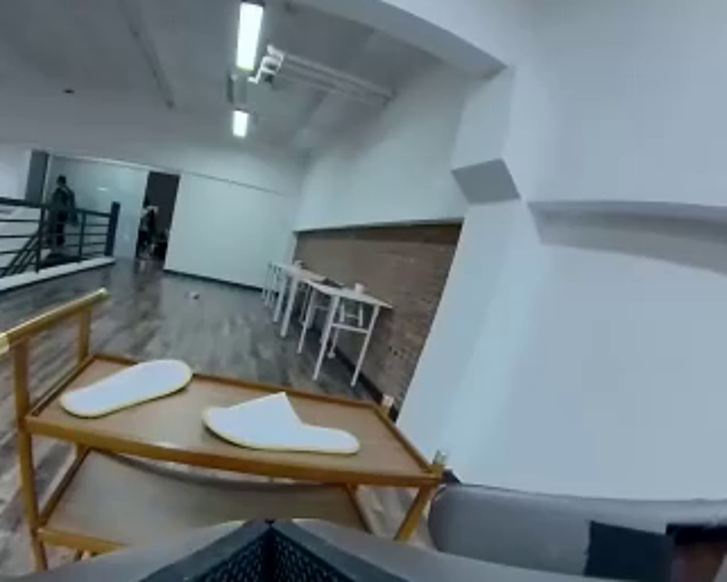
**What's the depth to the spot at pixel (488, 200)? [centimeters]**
186.7 cm

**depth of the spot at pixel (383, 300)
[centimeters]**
307.4 cm

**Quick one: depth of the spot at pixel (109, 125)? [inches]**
181.3 in

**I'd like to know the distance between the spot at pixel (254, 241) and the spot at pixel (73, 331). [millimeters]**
4039 mm

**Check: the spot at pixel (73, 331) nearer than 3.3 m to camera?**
Yes

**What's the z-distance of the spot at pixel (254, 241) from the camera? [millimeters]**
5945 mm

